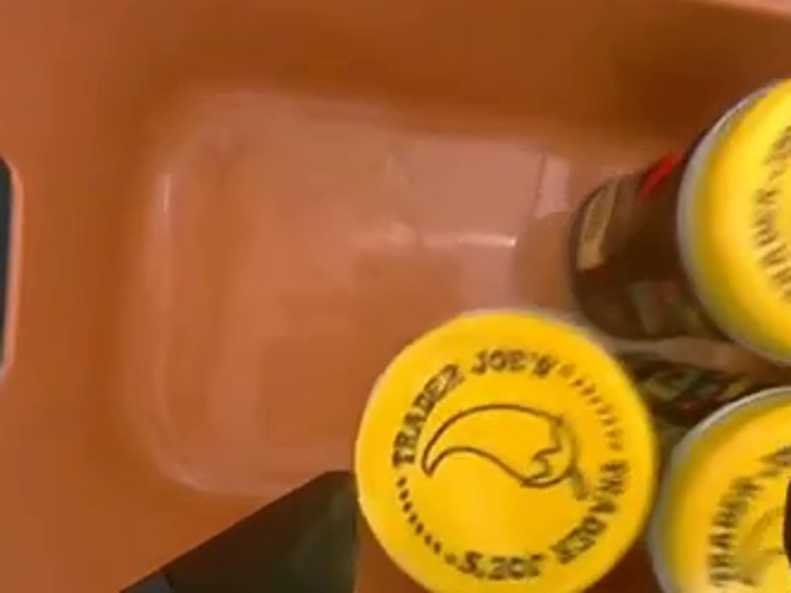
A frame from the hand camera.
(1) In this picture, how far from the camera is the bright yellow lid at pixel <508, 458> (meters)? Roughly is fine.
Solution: around 0.12 m
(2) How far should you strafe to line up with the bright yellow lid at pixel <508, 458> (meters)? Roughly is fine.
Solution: 0.01 m to the left
